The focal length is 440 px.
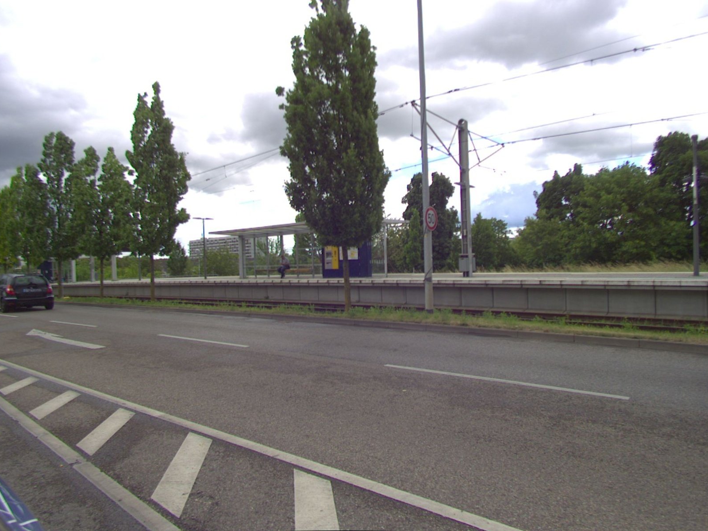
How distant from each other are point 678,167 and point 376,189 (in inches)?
1182

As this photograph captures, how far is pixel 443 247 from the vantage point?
146 ft

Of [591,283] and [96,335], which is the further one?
[591,283]

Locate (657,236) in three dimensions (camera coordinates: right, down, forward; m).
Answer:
(22.49, -2.10, 33.29)

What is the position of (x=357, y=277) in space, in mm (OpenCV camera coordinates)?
(144, 574, 21661)

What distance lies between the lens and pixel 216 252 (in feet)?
172

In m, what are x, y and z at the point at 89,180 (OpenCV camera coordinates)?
(-13.73, -4.30, 22.54)

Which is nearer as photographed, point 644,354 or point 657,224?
point 644,354

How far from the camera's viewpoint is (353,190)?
12268 mm

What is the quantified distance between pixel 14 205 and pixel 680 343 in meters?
35.5

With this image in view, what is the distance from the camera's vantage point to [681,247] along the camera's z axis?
30315mm

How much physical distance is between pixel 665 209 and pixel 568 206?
7360 millimetres

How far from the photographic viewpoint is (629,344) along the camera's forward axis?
766 centimetres

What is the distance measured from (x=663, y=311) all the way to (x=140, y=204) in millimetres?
19653

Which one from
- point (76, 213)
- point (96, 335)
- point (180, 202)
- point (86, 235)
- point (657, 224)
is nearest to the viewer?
point (96, 335)

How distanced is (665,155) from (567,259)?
10.1m

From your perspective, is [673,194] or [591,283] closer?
[591,283]

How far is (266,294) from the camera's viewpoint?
75.9 feet

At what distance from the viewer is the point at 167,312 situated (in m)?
16.1

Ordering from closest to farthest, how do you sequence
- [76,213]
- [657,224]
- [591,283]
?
[591,283] → [76,213] → [657,224]

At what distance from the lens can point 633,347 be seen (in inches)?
299

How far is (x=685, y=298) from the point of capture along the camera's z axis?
12.8 metres

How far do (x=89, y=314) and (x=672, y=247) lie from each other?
34804 mm
